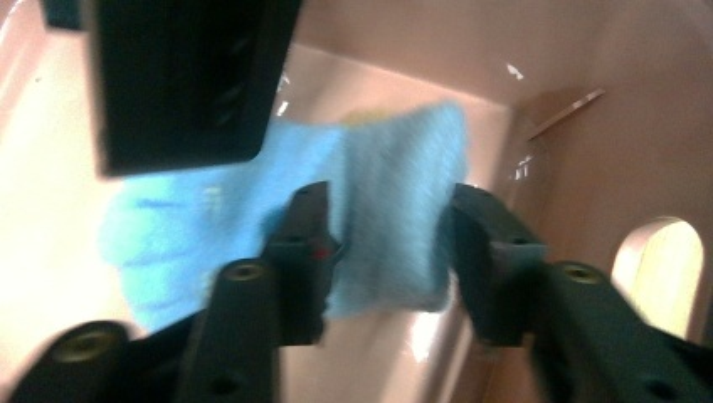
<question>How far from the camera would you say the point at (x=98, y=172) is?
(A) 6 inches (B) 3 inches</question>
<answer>A</answer>
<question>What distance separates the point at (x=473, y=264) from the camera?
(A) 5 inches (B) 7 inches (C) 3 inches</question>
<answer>C</answer>
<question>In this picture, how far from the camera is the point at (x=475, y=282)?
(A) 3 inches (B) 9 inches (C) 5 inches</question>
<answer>A</answer>
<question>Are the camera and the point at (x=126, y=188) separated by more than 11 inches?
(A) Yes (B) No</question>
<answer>B</answer>
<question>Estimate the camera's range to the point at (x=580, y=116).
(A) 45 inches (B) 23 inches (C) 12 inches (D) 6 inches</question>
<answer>D</answer>
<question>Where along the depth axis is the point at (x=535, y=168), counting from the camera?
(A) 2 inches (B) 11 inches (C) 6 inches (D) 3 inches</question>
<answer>C</answer>
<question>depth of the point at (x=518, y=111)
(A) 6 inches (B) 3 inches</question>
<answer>A</answer>
